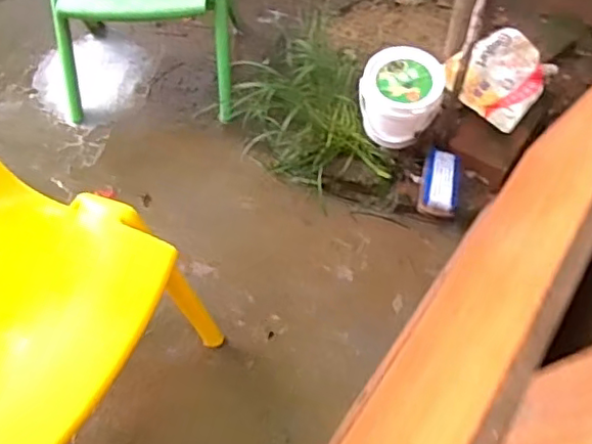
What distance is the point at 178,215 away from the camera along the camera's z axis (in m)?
1.033

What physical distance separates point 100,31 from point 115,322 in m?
0.857

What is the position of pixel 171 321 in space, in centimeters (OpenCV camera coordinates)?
(-18.2, 14.1, 90.6)

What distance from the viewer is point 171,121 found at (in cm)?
113.8

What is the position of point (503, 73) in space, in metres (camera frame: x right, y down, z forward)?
(0.360, -0.262, 1.080)

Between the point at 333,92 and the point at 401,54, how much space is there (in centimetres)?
13.6

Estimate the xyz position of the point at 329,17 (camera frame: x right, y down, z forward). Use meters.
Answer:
(0.070, -0.432, 1.275)

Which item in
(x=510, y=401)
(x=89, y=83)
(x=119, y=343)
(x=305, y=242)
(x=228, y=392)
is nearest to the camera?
(x=510, y=401)

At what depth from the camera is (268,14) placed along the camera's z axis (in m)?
1.328

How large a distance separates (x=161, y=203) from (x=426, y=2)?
715 millimetres

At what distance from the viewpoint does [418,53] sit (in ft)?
3.307

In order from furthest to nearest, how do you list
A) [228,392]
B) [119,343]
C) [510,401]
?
[228,392], [119,343], [510,401]

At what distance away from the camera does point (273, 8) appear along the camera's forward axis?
133.5cm

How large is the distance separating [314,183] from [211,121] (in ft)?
0.789

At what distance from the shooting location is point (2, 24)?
1300 millimetres

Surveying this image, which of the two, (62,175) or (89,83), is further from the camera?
(89,83)

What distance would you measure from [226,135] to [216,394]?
0.461 m

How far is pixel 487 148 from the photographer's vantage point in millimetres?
1075

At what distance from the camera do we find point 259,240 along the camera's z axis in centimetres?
100.7

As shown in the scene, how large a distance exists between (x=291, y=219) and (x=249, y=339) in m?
0.212

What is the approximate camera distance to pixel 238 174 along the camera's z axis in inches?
42.03

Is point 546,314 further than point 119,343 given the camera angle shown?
No

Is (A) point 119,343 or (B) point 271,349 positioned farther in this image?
(B) point 271,349
